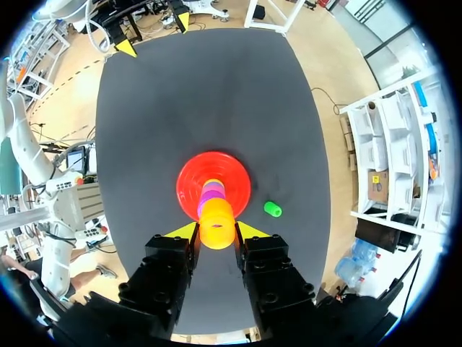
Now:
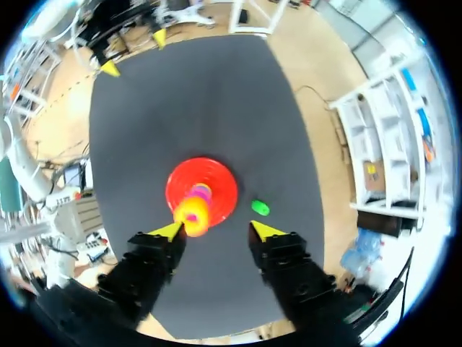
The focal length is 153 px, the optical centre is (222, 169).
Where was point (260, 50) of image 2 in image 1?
[279, 47]
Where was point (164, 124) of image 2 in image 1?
[178, 114]
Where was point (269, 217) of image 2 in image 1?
[280, 219]
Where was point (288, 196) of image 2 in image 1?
[299, 198]
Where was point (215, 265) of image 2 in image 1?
[220, 264]
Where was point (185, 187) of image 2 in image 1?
[197, 182]
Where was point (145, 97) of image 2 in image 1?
[159, 84]
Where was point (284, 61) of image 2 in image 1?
[298, 62]
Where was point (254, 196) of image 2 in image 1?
[266, 197]
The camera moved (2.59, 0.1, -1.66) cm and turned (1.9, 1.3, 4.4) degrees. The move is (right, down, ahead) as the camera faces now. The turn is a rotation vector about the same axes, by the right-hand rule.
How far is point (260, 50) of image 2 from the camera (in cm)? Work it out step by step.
Match in image 1: (279, 47)
Lens distortion: too large to triangulate
Depth by eye ≈ 40.2 cm
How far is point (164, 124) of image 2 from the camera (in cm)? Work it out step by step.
Match in image 1: (178, 114)
Lens distortion: too large to triangulate
Depth by eye ≈ 37.2 cm
